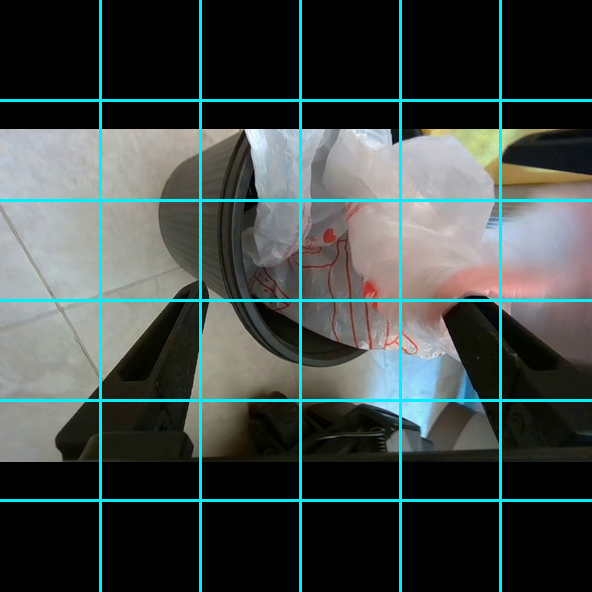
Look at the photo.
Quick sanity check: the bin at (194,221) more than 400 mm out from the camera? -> No.
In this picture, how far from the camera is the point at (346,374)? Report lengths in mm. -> Around 764 mm.
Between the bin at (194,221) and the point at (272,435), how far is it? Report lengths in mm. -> Around 387 mm.
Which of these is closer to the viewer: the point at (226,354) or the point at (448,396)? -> The point at (226,354).
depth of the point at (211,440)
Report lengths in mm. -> Around 556 mm.
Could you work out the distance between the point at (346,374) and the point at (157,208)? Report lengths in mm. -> Around 571 mm.
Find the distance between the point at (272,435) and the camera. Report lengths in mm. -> Around 511 mm.
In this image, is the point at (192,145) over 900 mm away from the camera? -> No.
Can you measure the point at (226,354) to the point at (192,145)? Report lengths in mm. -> Around 332 mm.
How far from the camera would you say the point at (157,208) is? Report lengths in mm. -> Around 411 mm.
